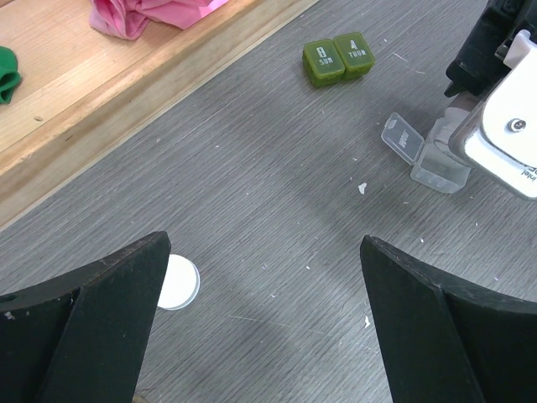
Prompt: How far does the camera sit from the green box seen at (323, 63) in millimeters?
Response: ~294mm

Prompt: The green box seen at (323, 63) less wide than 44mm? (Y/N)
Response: Y

